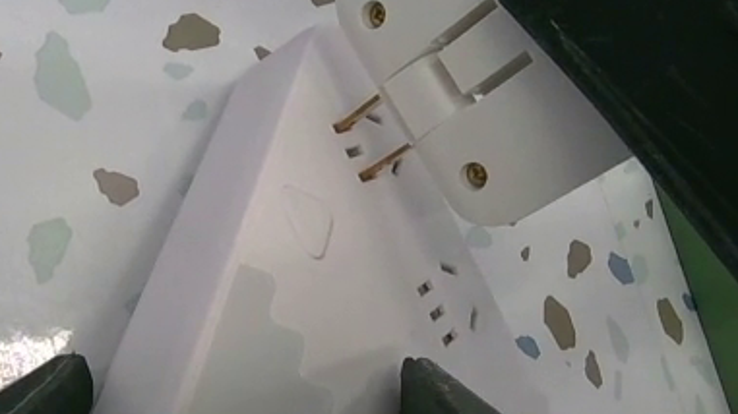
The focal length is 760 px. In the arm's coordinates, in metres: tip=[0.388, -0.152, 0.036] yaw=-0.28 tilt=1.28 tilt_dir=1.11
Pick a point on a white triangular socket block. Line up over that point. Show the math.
White triangular socket block: pixel (274, 360)
Spot straight below the gripper: (243, 372)
Error right in the image ~ -0.005 m, after correcting for the viewing angle (in raw pixels, the point is right of the landing spot)
Error up in the image ~ -0.002 m
Image right, in the arm's axes = (cos(yaw), sin(yaw)) = (cos(-0.28), sin(-0.28)) = (0.961, -0.276)
Image up, in the arm's axes = (-sin(yaw), cos(yaw)) = (0.276, 0.961)
Move = error right * image right + error up * image up = -0.005 * (0.961, -0.276) + (-0.002) * (0.276, 0.961) = (-0.005, -0.001) m
Target = tip + move = (0.388, -0.152) + (-0.005, -0.001) = (0.383, -0.153) m
Distance to move = sqrt((-0.005)**2 + (-0.001)**2) = 0.005 m
Lined up before moving (within 0.02 m)? 0.005 < 0.02, so yes
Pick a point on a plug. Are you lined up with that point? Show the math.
Plug: pixel (477, 49)
Spot straight below the gripper: (243, 372)
Error right in the image ~ 0.027 m
Error up in the image ~ 0.060 m
Image right, in the arm's axes = (cos(yaw), sin(yaw)) = (cos(-0.28), sin(-0.28)) = (0.961, -0.276)
Image up, in the arm's axes = (-sin(yaw), cos(yaw)) = (0.276, 0.961)
Move = error right * image right + error up * image up = 0.027 * (0.961, -0.276) + 0.060 * (0.276, 0.961) = (0.043, 0.050) m
Target = tip + move = (0.388, -0.152) + (0.043, 0.050) = (0.431, -0.102) m
Distance to move = sqrt(0.043**2 + 0.050**2) = 0.066 m
Lined up (within 0.02 m)? 0.066 >= 0.02, so no
